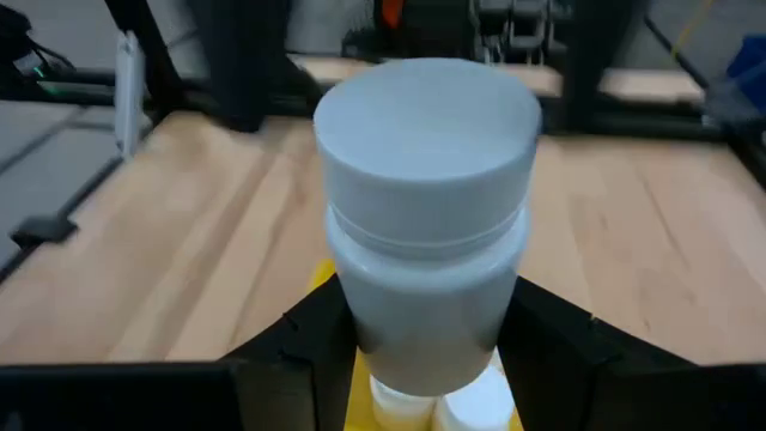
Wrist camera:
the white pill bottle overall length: 0.07 m
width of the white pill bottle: 0.04 m
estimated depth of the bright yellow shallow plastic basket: 0.27 m
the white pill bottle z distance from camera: 0.06 m
